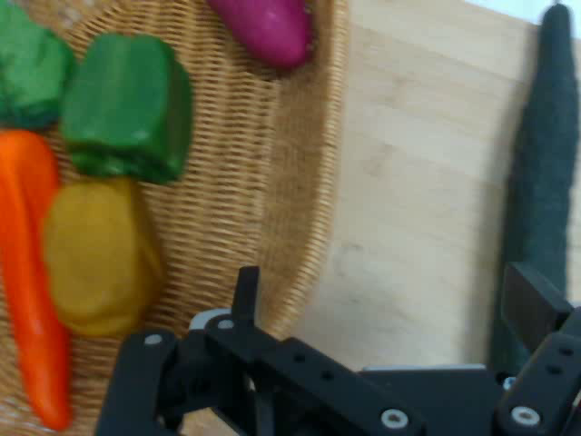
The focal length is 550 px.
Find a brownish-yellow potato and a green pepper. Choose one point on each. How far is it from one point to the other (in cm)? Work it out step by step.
Brownish-yellow potato: pixel (103, 261), depth ≈ 27.8 cm
Green pepper: pixel (125, 126), depth ≈ 28.9 cm
Difference across the image ≈ 7.0 cm
Depth difference = 28.9 − 27.8 = 1.1 cm
Straight-line distance = √(difference across the image² + depth difference²) = √(7.0² + 1.1²) = 7.1 cm
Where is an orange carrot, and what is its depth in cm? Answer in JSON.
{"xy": [29, 174], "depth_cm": 30.9}
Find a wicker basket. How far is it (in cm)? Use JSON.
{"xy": [252, 200], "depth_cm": 33.1}
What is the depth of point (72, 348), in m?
0.30
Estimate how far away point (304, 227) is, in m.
0.27
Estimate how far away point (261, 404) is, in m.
0.12
